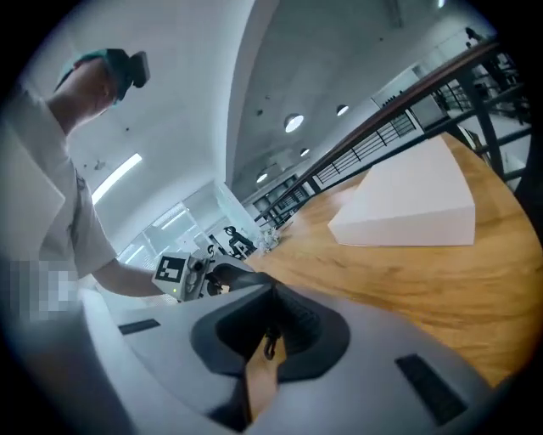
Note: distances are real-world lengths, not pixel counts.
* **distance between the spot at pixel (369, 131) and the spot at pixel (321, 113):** 488 cm.
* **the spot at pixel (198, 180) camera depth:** 253 cm.
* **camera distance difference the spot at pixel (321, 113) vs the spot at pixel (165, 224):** 140 cm.
